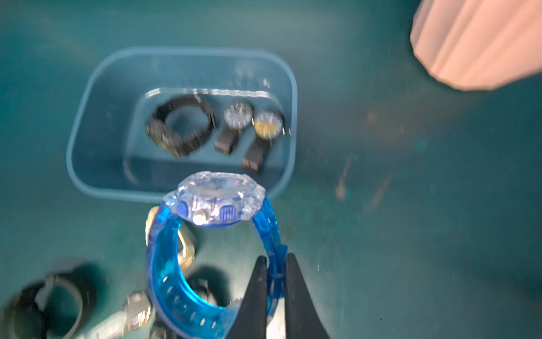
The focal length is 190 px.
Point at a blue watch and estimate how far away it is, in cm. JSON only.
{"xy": [189, 315], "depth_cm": 9.1}
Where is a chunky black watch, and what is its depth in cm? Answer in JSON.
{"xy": [166, 138], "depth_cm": 22.2}
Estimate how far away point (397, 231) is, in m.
0.233
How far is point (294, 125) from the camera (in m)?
0.201
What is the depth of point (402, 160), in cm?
25.2
